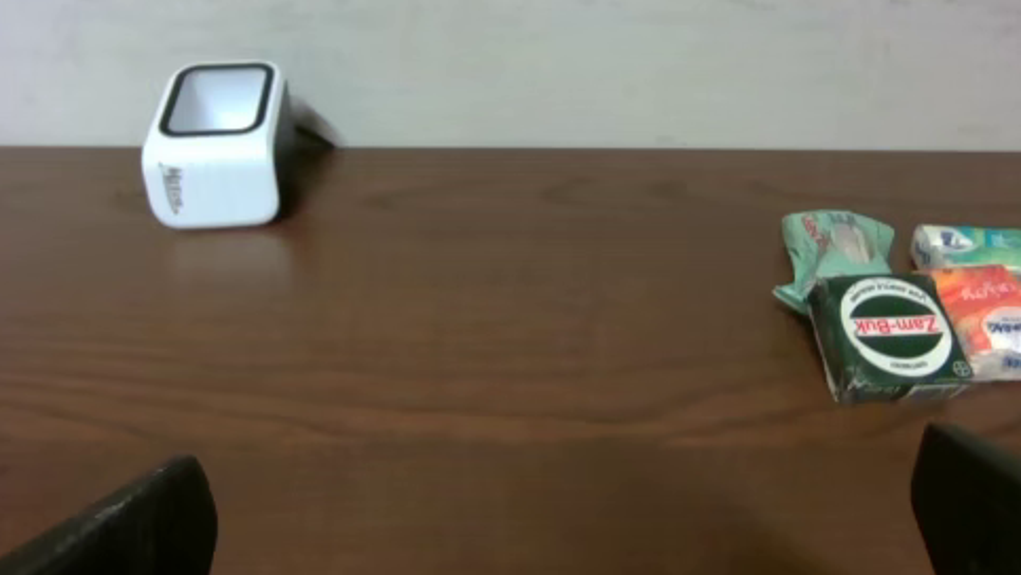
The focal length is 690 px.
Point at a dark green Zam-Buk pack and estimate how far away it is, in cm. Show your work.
Location: (893, 354)
Endpoints: (819, 341), (951, 332)
Span in pixels = sqrt((951 - 819)^2 + (341 - 332)^2) = 132 px
Real span ≈ 6.4 cm
Depth = focal length * real span / span in pixels = 690 * 6.4 / 132 = 33.5 cm
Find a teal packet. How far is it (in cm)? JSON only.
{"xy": [836, 242], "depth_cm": 41.7}
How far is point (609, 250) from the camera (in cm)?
47.0
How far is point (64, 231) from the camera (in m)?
0.484
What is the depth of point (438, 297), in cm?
42.2
